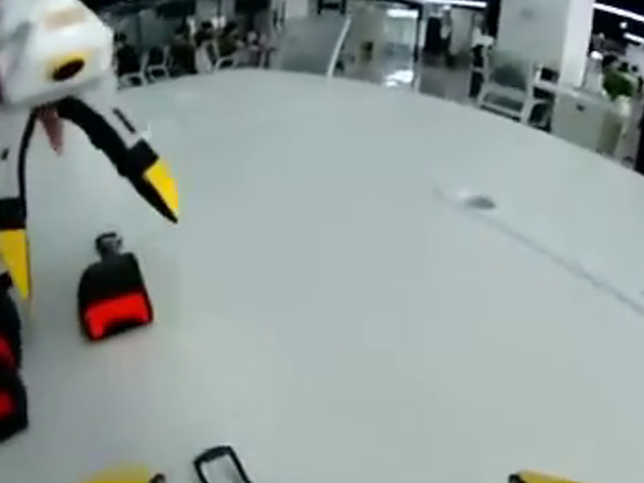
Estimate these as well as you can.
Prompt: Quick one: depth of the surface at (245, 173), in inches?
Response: approx. 20 in

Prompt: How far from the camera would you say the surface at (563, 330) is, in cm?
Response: approx. 25 cm

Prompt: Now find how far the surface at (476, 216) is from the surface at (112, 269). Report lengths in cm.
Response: approx. 35 cm

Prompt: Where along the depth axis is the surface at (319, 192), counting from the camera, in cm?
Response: approx. 45 cm

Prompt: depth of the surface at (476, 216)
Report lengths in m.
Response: approx. 0.41 m

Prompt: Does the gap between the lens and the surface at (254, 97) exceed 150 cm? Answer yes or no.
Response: no

